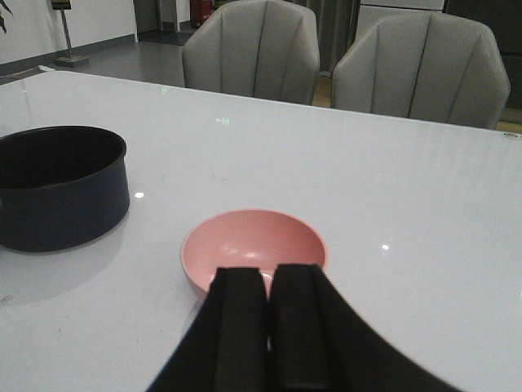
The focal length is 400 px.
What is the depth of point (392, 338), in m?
0.355
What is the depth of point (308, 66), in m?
1.241
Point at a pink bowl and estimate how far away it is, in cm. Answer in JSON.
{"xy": [259, 238], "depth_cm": 42.3}
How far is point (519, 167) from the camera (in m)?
0.664
